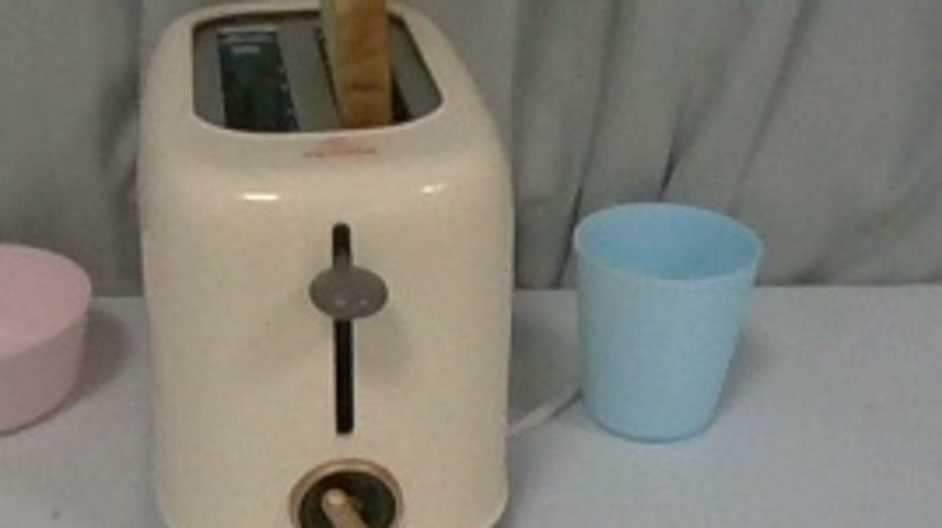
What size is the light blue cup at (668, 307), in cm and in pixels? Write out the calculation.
True size ≈ 10.3 cm
Edge pixels: (668, 204), (668, 438)
Size in pixels = 438 − 204 = 234 px
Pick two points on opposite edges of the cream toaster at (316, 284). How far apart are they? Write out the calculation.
True size ≈ 12.3 cm
Edge pixels: (145, 284), (509, 284)
Size in pixels = 509 − 145 = 364 px
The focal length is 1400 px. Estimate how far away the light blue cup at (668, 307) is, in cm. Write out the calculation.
Depth = focal length × true size / size in pixels = 1400 × 10.3 / 234 = 61.6 cm
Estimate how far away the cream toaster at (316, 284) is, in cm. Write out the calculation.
Depth = focal length × true size / size in pixels = 1400 × 12.3 / 364 = 47.3 cm
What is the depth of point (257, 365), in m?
0.46
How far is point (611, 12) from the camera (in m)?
0.62
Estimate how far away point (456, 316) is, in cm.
46.2
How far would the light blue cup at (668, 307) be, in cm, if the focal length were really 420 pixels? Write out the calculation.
Depth = focal length × true size / size in pixels = 420 × 10.3 / 234 = 18.5 cm
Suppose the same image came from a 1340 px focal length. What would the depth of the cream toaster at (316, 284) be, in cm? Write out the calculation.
Depth = focal length × true size / size in pixels = 1340 × 12.3 / 364 = 45.3 cm
